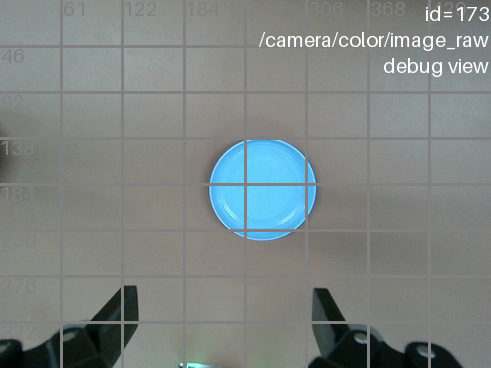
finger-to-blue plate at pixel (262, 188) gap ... 0.41 metres
